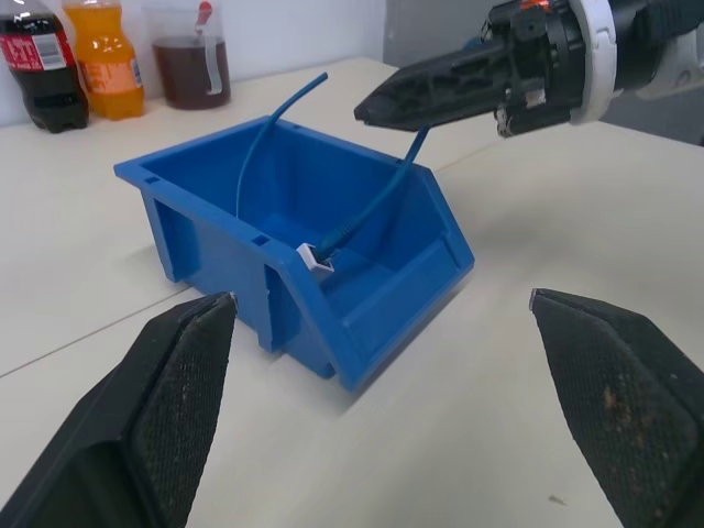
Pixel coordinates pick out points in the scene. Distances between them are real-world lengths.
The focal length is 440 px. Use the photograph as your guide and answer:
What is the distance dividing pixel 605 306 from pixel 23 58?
58.6 centimetres

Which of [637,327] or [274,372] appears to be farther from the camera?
[274,372]

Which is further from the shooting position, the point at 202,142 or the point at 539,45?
the point at 202,142

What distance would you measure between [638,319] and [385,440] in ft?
0.505

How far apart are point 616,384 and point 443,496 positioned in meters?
0.140

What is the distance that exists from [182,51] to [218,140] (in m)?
0.342

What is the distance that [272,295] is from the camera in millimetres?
208

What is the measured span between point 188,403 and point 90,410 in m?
0.016

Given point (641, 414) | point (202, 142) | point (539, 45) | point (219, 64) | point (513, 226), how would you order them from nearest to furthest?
point (641, 414)
point (539, 45)
point (202, 142)
point (513, 226)
point (219, 64)

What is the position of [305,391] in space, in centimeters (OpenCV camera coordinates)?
(-2.5, 6.6, 22.8)

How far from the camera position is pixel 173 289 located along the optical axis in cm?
28.7

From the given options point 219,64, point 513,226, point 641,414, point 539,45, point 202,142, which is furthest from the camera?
point 219,64

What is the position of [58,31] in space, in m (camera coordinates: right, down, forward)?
(-0.315, -0.252, 0.459)

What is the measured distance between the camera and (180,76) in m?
0.550

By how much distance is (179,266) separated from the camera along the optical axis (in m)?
0.273

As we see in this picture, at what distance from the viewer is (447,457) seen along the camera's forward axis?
0.200 meters

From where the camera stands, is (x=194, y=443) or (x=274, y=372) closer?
(x=194, y=443)

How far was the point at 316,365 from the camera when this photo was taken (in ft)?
0.757

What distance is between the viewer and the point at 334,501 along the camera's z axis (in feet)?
0.603

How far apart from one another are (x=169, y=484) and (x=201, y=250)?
193 mm

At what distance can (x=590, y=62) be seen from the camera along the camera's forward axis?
200 millimetres

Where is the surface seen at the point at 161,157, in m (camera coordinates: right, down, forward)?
(-0.111, -0.063, 0.252)

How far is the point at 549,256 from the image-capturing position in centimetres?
32.6
